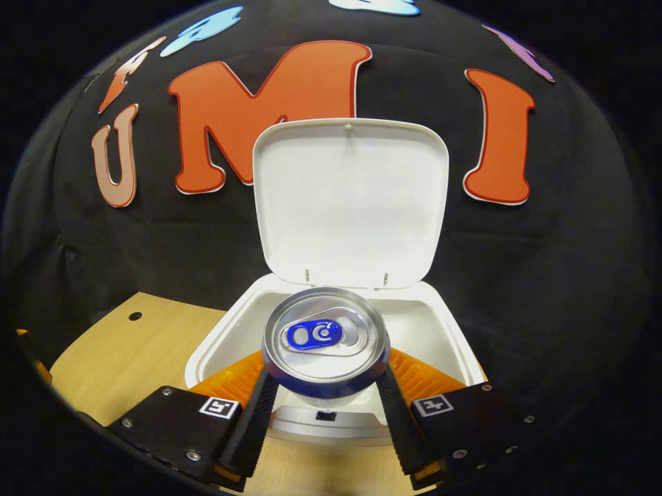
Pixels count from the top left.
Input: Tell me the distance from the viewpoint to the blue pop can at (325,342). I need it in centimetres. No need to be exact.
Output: Close to 9 cm.
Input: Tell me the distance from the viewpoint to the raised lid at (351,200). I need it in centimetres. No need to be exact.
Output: Close to 21 cm.
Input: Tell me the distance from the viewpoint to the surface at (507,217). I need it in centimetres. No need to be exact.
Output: Close to 31 cm.
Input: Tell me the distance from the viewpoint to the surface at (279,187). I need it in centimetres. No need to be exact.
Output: Close to 21 cm.
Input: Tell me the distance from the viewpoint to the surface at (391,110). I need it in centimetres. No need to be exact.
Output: Close to 25 cm.
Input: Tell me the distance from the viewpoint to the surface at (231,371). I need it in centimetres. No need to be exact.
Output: Close to 10 cm.
